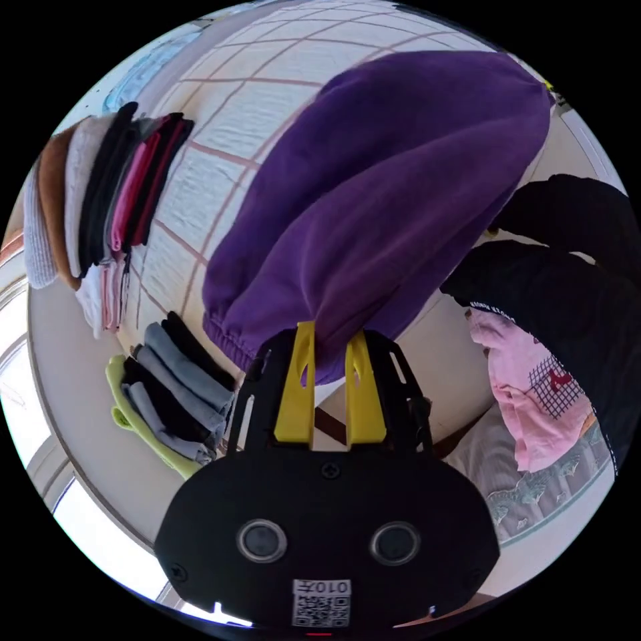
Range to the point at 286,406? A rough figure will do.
3 in
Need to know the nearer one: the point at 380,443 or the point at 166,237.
the point at 380,443
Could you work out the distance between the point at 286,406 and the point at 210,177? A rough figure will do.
17 in
